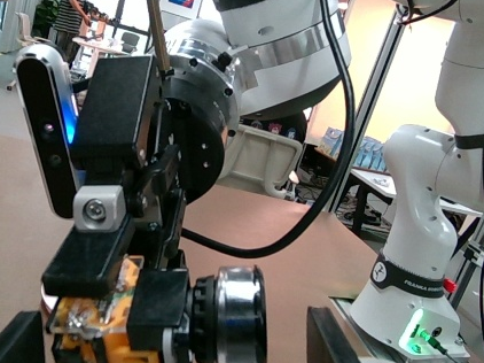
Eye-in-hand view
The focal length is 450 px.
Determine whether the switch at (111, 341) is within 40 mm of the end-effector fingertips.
Yes.

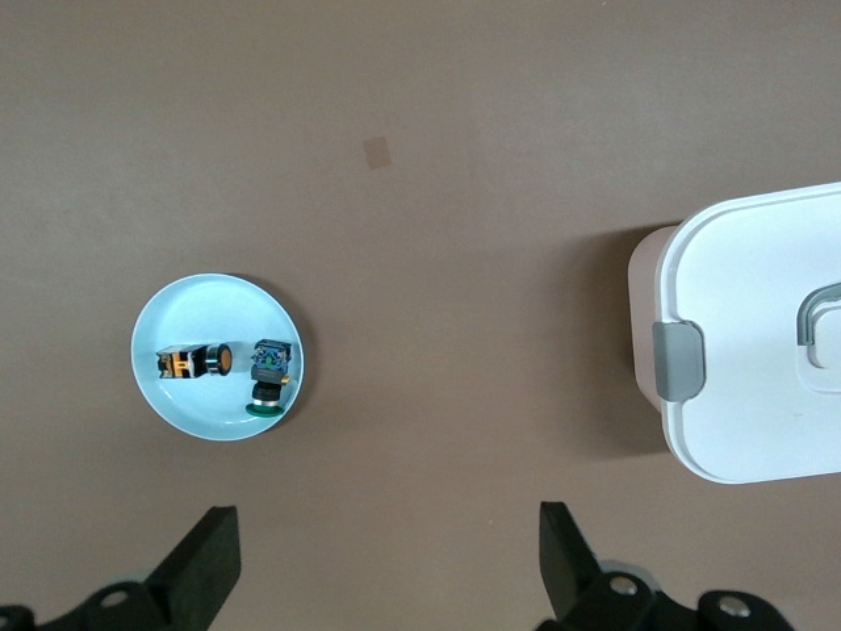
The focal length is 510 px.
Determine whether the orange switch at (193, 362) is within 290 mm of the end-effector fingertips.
No.

